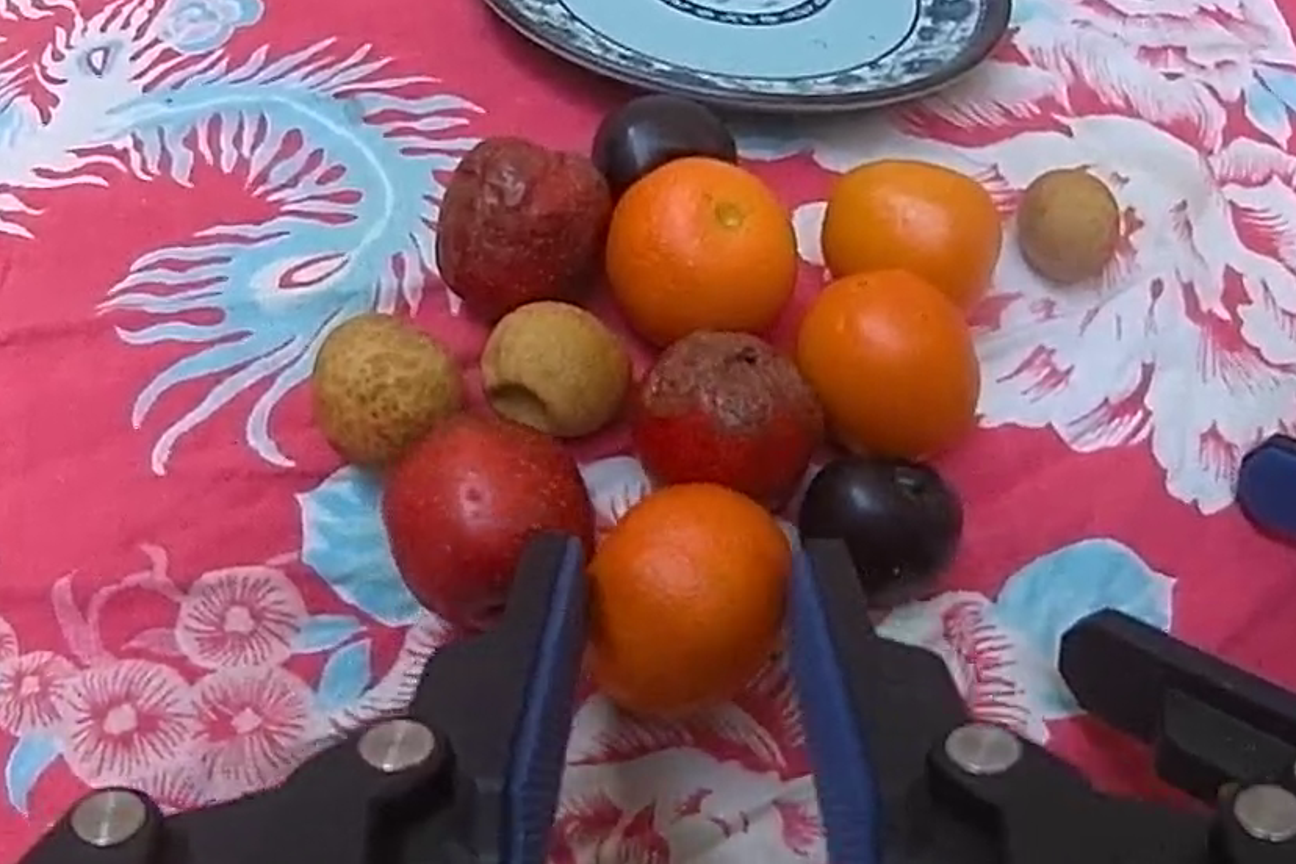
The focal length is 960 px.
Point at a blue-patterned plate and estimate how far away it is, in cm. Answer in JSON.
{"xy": [562, 2], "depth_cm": 23.3}
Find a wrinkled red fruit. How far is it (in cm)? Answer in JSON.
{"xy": [727, 417], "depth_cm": 14.3}
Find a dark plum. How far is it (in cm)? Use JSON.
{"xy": [883, 511], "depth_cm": 14.0}
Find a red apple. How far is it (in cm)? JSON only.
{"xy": [484, 514], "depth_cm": 12.5}
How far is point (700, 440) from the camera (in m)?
0.142
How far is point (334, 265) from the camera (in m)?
0.183
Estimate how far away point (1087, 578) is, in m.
0.158
